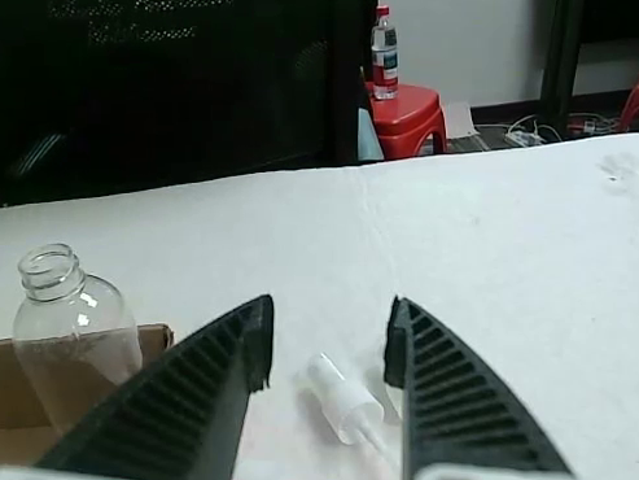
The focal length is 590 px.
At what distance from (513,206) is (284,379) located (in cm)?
20.6

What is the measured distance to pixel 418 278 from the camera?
0.35 m

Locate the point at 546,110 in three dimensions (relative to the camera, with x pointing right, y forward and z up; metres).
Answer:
(0.630, 1.668, 0.360)

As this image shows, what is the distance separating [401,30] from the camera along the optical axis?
63.24 inches

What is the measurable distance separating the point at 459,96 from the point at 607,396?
1.56 m

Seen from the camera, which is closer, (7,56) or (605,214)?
(605,214)

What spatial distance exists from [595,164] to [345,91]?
0.23 m

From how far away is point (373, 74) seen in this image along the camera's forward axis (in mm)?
1374

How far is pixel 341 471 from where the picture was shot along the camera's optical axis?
25.1cm

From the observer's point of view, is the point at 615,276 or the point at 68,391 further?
the point at 615,276

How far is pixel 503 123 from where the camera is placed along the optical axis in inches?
68.84

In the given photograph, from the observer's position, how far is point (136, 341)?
22.5 cm

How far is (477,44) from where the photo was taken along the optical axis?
1650 mm

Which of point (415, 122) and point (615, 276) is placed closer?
point (615, 276)

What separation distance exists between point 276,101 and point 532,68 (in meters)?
1.34

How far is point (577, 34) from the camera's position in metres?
1.53

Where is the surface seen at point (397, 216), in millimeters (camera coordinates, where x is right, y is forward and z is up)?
(53, 407, 17)

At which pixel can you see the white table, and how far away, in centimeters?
[555,251], 36.2 centimeters
